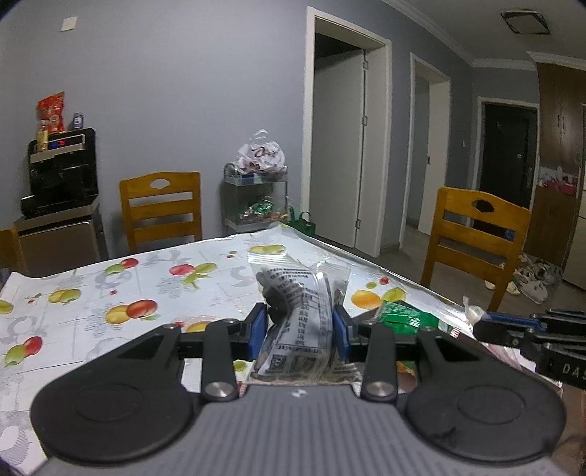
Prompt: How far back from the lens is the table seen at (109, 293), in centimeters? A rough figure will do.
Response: It's roughly 44 cm from the lens.

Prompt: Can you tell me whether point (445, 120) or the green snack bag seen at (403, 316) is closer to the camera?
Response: Going with the green snack bag seen at (403, 316).

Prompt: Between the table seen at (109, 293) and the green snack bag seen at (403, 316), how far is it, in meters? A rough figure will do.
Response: approx 0.52 m

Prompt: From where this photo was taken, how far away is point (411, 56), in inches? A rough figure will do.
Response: About 82 in from the camera.

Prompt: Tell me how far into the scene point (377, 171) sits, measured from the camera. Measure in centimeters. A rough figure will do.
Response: It's 237 cm away.

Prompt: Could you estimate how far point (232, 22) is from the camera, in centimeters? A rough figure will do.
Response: Close to 121 cm.

